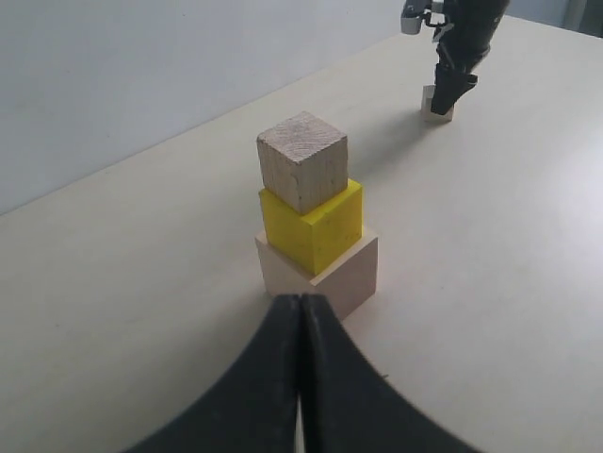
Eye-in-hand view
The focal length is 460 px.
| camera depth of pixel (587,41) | 82.8 cm |
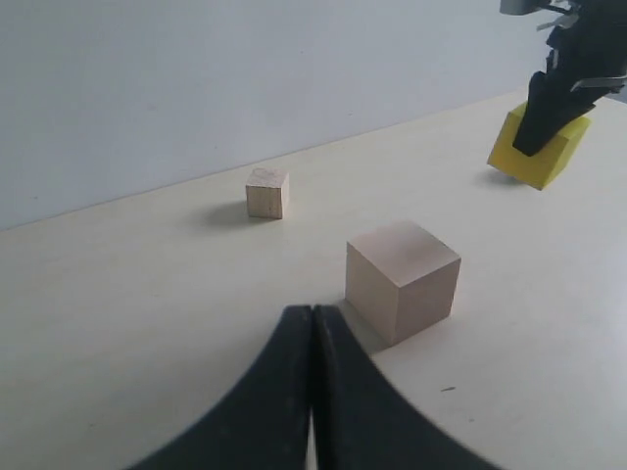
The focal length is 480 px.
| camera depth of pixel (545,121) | 40.4 cm |
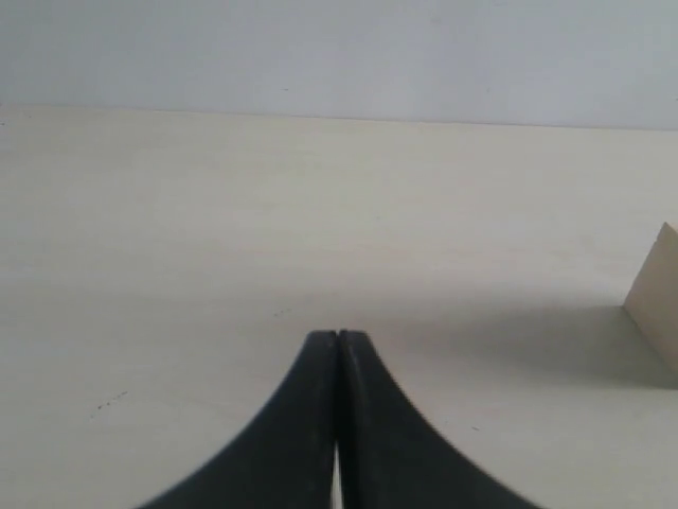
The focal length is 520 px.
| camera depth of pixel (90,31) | 59.6 cm |
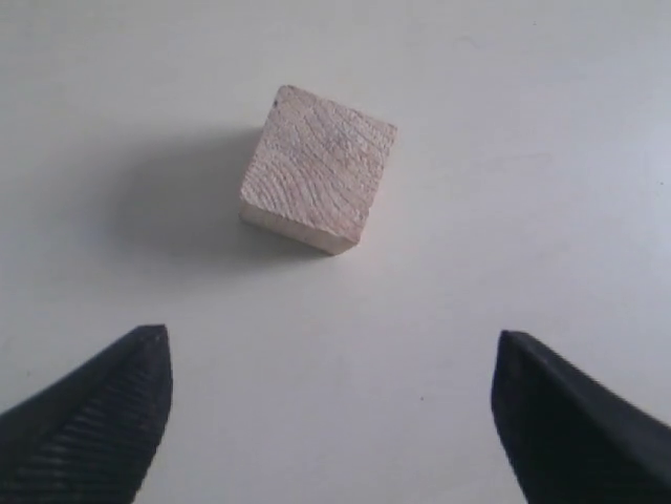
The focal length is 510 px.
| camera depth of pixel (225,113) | 24.8 cm |
